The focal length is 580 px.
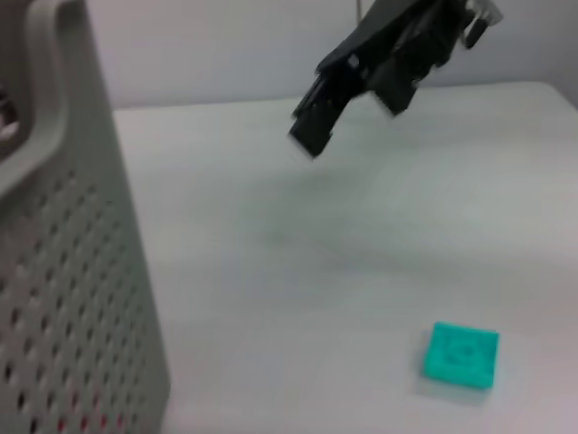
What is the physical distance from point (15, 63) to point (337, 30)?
1.767 feet

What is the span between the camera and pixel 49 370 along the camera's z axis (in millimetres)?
166

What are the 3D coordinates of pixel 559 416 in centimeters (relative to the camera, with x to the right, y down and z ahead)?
(11.8, 8.7, 25.7)

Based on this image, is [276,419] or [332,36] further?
[332,36]

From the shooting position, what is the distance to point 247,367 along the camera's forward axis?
0.304 meters

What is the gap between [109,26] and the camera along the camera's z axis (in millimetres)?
755

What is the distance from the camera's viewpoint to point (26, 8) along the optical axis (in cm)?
23.3

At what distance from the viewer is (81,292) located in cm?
18.7

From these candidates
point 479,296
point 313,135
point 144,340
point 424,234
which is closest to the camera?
point 144,340

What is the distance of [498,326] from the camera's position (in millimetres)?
314

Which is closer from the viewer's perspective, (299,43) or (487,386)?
(487,386)

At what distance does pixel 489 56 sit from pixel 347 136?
0.240 m

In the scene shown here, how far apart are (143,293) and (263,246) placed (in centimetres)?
18.0

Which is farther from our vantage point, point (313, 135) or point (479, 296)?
point (479, 296)

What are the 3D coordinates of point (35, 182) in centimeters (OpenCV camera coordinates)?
(-7.2, -1.0, 16.5)

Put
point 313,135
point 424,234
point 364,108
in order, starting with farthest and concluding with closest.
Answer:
1. point 364,108
2. point 424,234
3. point 313,135

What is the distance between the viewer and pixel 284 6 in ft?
2.369

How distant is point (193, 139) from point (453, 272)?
36.9cm

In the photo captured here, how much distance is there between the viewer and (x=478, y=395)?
0.892 ft

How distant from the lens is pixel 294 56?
0.748 m

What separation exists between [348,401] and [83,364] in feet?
0.447

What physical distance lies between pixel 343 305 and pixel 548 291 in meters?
0.116

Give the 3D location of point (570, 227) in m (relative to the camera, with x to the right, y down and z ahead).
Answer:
(0.188, 0.007, 0.396)
